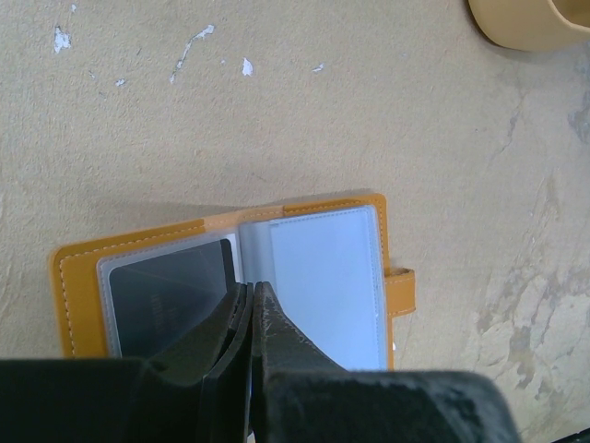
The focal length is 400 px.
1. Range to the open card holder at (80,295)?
12.3cm
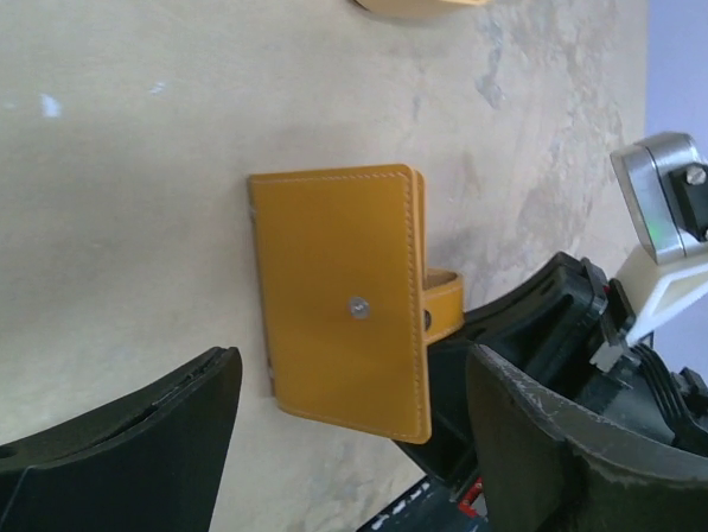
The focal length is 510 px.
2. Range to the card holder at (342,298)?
20.0cm
